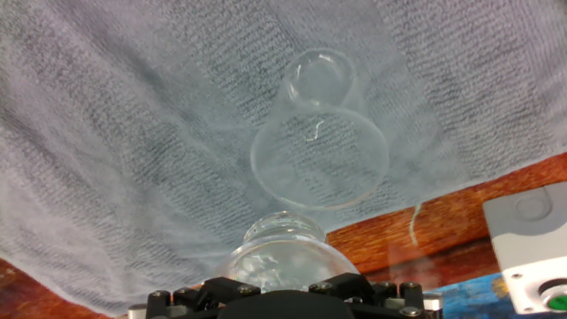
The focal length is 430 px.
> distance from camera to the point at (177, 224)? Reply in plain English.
Estimated at 437 millimeters.
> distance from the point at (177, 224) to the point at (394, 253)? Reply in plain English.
Around 223 millimeters.
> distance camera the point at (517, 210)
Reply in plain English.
Roughly 353 millimeters.
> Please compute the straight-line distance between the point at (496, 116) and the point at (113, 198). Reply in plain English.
Around 341 millimeters.
